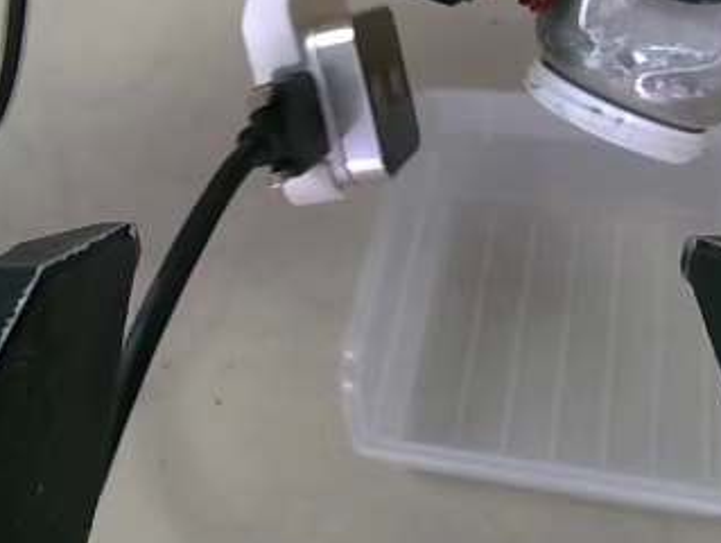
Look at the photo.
Prompt: Estimate depth: the surface at (x=643, y=483). (in centimetres) Leave out the unit.
Response: 24.0

Prompt: Locate the box and estimate the distance from the camera (centimetres).
Response: (x=557, y=331), 26.7 centimeters

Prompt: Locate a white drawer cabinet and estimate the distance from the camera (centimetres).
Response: not found

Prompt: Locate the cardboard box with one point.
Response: not found

Prompt: how far is it the surface at (x=195, y=392) to the surface at (x=620, y=279)
(in centimetres) Leave out the unit.
Response: 13.3

